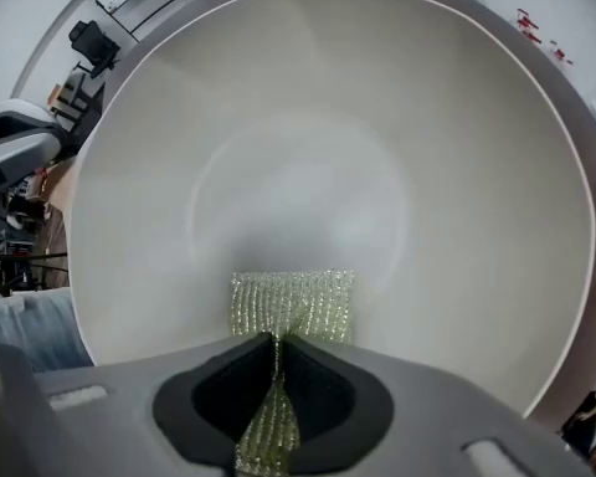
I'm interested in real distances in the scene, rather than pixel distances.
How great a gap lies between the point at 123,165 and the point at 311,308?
19.2 centimetres

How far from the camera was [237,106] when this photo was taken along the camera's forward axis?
153 mm

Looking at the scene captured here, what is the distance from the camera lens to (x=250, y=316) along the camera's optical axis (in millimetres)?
121

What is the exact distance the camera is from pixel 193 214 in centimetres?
14.7

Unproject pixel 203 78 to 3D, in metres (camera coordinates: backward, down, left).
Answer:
(-0.132, -0.151, 0.084)

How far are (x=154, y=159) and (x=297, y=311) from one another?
17.5cm

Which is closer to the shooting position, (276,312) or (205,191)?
(276,312)

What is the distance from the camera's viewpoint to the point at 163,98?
0.398 ft

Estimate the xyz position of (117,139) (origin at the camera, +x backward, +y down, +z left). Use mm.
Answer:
(-107, -86, 150)

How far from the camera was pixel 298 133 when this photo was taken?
0.514 ft

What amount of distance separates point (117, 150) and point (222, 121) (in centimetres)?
9.9

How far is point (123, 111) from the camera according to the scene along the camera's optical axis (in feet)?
0.34

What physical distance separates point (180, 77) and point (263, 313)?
0.699ft

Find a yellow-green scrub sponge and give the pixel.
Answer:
(291, 303)

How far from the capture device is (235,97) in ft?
0.49

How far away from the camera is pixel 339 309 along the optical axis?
125mm
